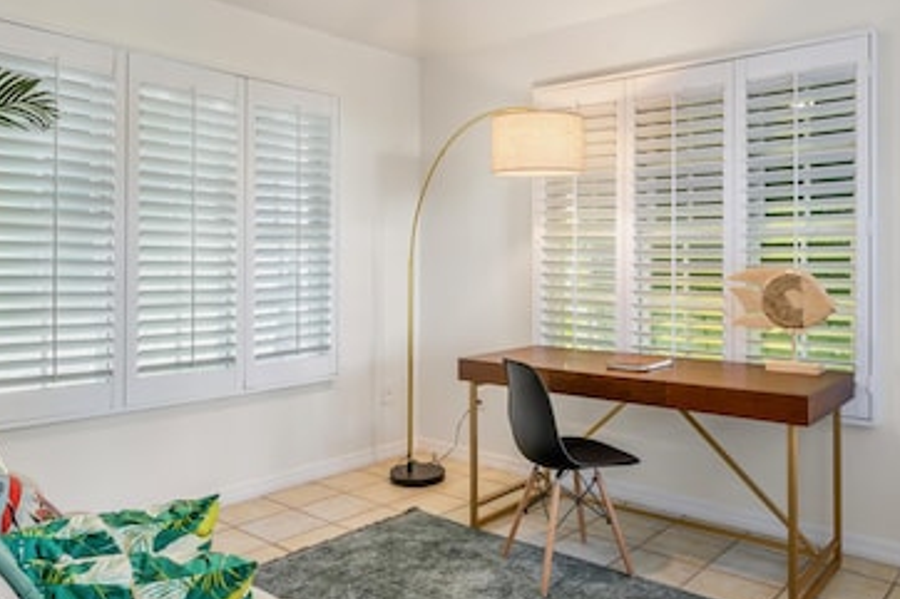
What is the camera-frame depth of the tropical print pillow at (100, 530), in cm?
132.7
